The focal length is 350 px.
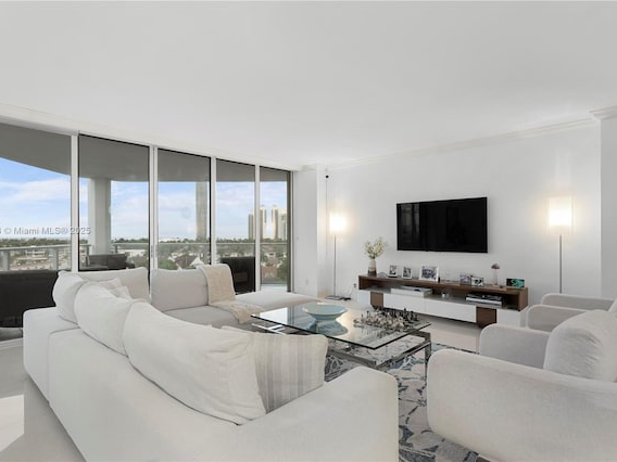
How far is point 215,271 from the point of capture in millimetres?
3961

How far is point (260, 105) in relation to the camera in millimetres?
3509

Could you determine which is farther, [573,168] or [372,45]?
[573,168]

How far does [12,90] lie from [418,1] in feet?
11.4

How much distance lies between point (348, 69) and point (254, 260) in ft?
13.2

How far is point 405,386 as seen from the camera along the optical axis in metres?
2.73

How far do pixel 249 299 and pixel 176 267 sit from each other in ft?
5.77

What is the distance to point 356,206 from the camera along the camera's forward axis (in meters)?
6.25

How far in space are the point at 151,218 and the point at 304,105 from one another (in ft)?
9.01

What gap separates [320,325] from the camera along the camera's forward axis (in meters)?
3.01

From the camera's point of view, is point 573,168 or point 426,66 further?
point 573,168

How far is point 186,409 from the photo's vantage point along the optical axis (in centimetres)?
118

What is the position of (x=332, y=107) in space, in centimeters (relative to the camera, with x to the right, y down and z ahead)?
(25, -127, 359)

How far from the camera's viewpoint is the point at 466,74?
2869 millimetres

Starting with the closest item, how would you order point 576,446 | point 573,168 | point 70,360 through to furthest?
point 576,446
point 70,360
point 573,168

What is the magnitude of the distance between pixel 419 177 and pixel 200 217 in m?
3.46

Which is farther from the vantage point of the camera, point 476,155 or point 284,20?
point 476,155

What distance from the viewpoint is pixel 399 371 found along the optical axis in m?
3.03

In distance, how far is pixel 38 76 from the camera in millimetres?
2824

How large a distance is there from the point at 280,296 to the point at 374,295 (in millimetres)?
1849

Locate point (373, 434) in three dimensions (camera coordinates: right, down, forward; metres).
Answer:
(0.25, 0.78, 1.35)

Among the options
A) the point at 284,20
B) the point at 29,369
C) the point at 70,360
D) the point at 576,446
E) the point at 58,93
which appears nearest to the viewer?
the point at 576,446

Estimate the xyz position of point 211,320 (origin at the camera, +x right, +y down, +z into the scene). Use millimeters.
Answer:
(-905, 833, 3215)
